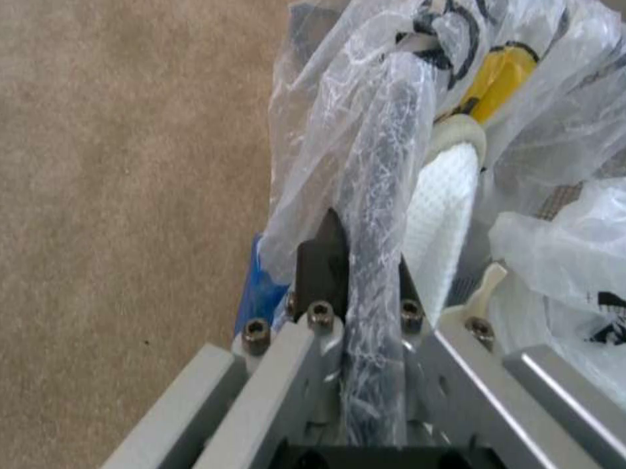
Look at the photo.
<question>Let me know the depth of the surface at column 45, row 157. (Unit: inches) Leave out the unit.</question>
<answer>16</answer>
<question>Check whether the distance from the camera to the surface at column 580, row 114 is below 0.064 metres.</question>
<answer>No.</answer>
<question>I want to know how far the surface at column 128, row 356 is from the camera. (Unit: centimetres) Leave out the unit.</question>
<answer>35</answer>
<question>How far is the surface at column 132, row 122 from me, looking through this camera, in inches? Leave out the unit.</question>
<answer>18</answer>
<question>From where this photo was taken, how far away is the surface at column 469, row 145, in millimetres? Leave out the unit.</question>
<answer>138</answer>
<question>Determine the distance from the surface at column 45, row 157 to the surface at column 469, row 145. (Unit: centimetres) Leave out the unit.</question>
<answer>50</answer>
